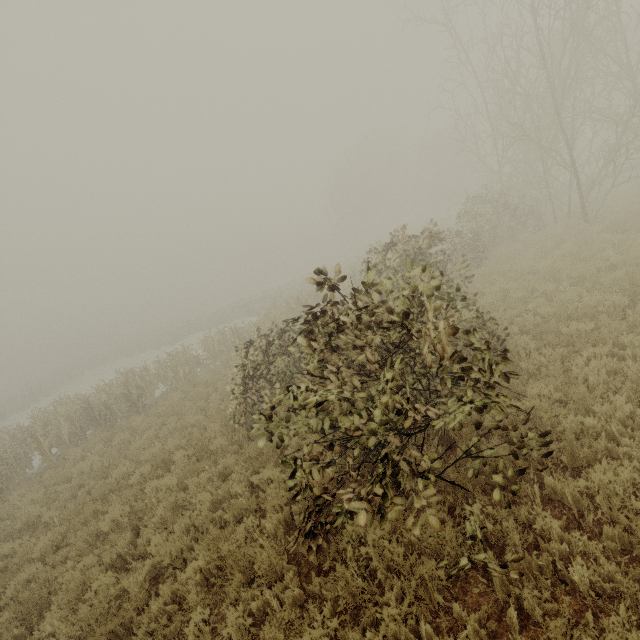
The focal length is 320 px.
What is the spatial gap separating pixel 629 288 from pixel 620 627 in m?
7.57

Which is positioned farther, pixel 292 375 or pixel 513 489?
pixel 292 375

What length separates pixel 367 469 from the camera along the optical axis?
5625mm

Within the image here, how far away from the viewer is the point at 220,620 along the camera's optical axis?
14.9 ft

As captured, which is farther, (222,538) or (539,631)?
(222,538)

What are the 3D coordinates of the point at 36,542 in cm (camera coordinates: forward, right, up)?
(720, -638, -501)

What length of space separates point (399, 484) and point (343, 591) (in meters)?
1.63

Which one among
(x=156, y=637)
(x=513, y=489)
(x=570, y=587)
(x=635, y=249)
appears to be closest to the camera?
(x=570, y=587)

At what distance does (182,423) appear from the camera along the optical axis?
1126 cm

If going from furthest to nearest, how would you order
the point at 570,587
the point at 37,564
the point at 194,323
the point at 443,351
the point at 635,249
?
the point at 194,323
the point at 635,249
the point at 37,564
the point at 570,587
the point at 443,351

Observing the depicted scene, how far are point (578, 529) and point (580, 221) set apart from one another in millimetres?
16906

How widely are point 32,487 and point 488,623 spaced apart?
551 inches

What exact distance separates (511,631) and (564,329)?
5.85 meters

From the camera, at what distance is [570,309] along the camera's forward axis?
8.05m

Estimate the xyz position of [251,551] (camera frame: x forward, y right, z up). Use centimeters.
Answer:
(502, -108, -363)

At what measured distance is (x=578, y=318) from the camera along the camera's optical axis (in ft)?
26.2

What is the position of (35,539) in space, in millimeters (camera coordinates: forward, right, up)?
(7598, -6755, -5212)

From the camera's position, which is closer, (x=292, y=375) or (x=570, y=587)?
(x=570, y=587)

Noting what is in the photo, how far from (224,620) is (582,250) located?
14.8 metres

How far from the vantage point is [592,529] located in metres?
3.79

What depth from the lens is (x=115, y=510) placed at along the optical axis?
7.05 m
